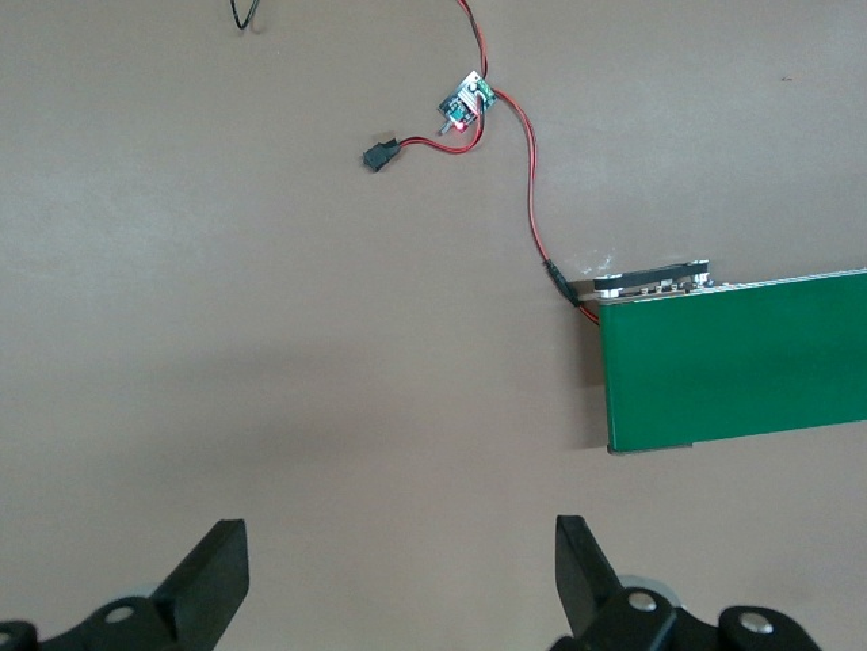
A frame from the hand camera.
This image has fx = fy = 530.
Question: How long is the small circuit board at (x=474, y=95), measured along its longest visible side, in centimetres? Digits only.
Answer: 6.3

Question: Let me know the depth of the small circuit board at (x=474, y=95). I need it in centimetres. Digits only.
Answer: 52.0

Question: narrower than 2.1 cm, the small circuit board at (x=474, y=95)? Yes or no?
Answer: no

